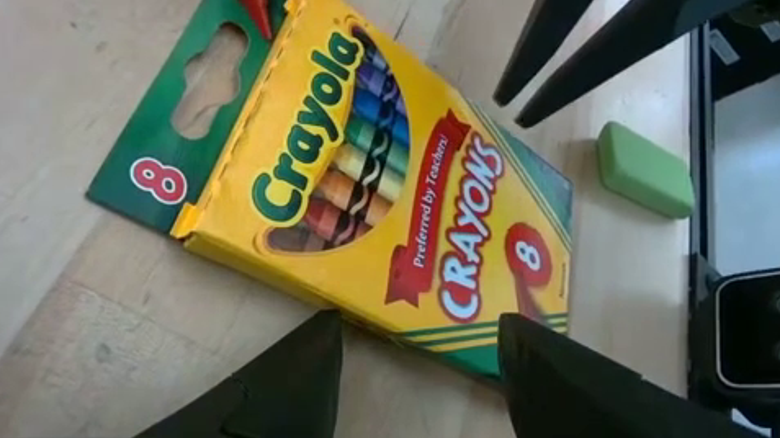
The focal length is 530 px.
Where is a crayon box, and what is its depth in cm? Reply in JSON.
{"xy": [354, 188], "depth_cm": 11.2}
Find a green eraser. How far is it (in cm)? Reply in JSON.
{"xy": [645, 172], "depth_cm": 18.8}
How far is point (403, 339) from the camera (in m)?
0.111
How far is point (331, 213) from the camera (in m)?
0.107
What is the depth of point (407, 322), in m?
0.111
